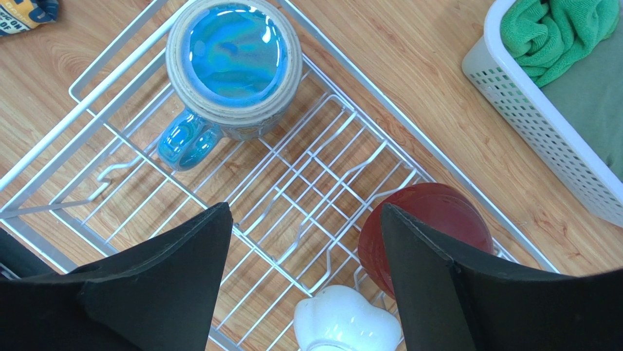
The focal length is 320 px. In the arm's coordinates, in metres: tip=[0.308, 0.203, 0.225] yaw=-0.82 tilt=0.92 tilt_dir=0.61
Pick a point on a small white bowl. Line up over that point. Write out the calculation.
Small white bowl: pixel (340, 324)
Going straight down, the gripper lands at: (276, 195)
Gap right in the image ≈ 0.045 m
Gap up in the image ≈ -0.103 m
Image right, in the arm's axes = (cos(yaw), sin(yaw)) = (cos(-0.82), sin(-0.82)) = (0.682, -0.731)
Image up, in the arm's axes = (-sin(yaw), cos(yaw)) = (0.731, 0.682)
Move = gap right · image right + gap up · image up = 0.045 · (0.682, -0.731) + (-0.103) · (0.731, 0.682) = (-0.045, -0.103) m
Target = tip + move = (0.308, 0.203) + (-0.045, -0.103) = (0.263, 0.100) m
Distance to move = √((-0.045)² + (-0.103)²) = 0.112 m
Lined up already (within 0.02 m)? 0.112 ≥ 0.02, so no
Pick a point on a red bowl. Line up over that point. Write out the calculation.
Red bowl: pixel (433, 201)
Going straight down, the gripper lands at: (276, 195)
Gap right in the image ≈ 0.120 m
Gap up in the image ≈ -0.003 m
Image right, in the arm's axes = (cos(yaw), sin(yaw)) = (cos(-0.82), sin(-0.82)) = (0.682, -0.731)
Image up, in the arm's axes = (-sin(yaw), cos(yaw)) = (0.731, 0.682)
Move = gap right · image right + gap up · image up = 0.120 · (0.682, -0.731) + (-0.003) · (0.731, 0.682) = (0.080, -0.090) m
Target = tip + move = (0.308, 0.203) + (0.080, -0.090) = (0.388, 0.113) m
Distance to move = √(0.080² + (-0.090)²) = 0.120 m
Lined up already (within 0.02 m)? 0.120 ≥ 0.02, so no
